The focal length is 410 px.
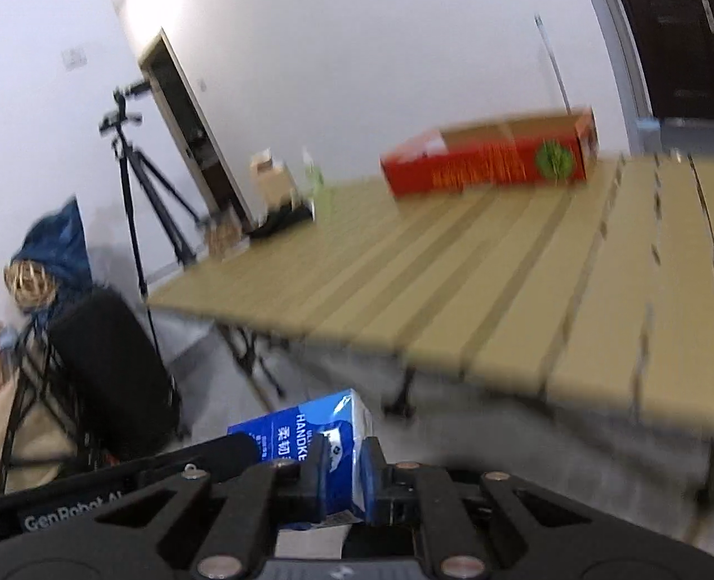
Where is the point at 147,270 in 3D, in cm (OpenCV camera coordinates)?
(-81.1, -9.7, 147.1)

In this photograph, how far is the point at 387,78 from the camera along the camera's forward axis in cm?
195.9

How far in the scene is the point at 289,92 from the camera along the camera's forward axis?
95.48 inches

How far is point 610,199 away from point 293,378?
1.07 metres

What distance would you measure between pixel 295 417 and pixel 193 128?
164.46 inches

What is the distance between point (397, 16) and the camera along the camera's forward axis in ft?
5.56

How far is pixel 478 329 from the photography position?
0.995 ft

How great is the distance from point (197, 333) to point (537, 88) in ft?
5.90

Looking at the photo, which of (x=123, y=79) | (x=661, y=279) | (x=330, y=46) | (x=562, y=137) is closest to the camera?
(x=661, y=279)

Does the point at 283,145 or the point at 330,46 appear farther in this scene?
the point at 283,145

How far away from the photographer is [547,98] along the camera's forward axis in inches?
59.58

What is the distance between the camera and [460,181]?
61.2 cm

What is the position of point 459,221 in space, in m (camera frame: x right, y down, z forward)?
(0.131, -0.091, 0.517)

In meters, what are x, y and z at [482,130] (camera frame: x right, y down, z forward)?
(0.250, -0.325, 0.761)

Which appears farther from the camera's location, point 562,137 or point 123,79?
point 123,79

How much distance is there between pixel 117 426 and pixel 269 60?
2340 mm

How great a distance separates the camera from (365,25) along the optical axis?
1.82m

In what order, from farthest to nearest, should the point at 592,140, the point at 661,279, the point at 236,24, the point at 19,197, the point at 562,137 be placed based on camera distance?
the point at 236,24 → the point at 19,197 → the point at 592,140 → the point at 562,137 → the point at 661,279

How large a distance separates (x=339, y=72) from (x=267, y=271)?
1922 mm

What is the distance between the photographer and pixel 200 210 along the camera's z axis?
161.5 centimetres

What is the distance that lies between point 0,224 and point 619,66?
2541 millimetres

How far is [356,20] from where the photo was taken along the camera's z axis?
6.005ft

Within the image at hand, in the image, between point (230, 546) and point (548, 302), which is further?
point (548, 302)
